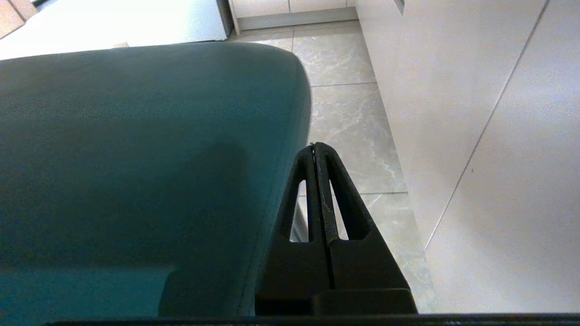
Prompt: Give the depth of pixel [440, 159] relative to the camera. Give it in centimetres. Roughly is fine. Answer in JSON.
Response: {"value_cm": 62}

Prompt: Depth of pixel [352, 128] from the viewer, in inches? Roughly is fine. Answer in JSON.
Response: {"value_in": 44}

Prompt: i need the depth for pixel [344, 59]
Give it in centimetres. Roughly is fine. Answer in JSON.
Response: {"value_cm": 143}

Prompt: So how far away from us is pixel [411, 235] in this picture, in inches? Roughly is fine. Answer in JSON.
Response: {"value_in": 31}

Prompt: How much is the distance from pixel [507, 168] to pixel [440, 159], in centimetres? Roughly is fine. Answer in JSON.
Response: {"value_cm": 24}

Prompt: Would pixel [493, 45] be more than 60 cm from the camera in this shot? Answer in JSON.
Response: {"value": false}

